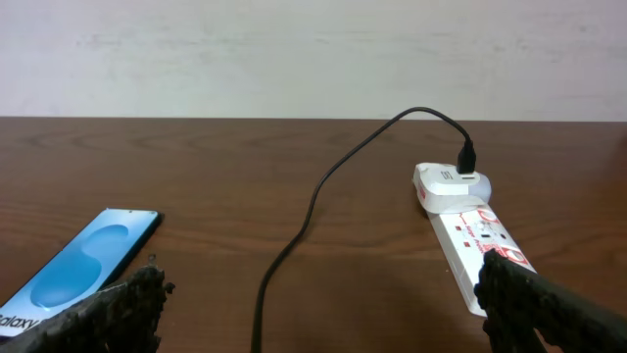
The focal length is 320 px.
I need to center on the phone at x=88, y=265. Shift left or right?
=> left
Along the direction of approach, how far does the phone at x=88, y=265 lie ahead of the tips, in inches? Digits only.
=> 6.3
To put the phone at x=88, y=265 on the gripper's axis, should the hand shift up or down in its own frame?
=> down
